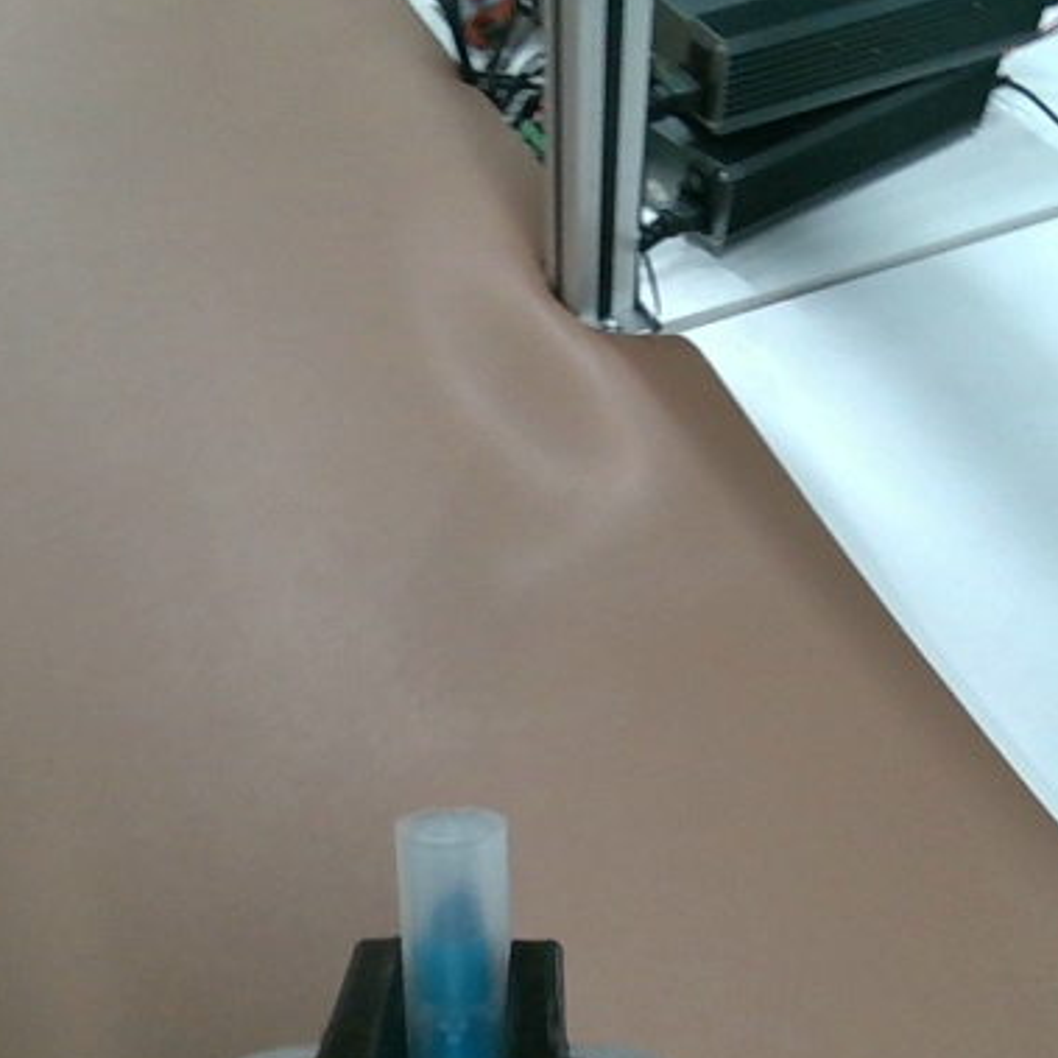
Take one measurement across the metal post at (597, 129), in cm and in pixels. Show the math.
Actual span: about 4.9 cm
Edges: (548, 128), (646, 131)
Span in the image = sqrt((646 - 548)^2 + (131 - 128)^2) = 98 px
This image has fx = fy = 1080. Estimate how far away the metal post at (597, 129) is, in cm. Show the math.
Depth = focal length * actual span / span in the image = 1080 * 4.9 / 98 = 54.0 cm
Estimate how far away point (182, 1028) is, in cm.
40.0
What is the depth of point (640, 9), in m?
0.49
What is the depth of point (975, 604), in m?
0.51
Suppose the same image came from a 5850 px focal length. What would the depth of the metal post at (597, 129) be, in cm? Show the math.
Depth = focal length * actual span / span in the image = 5850 * 4.9 / 98 = 292.5 cm
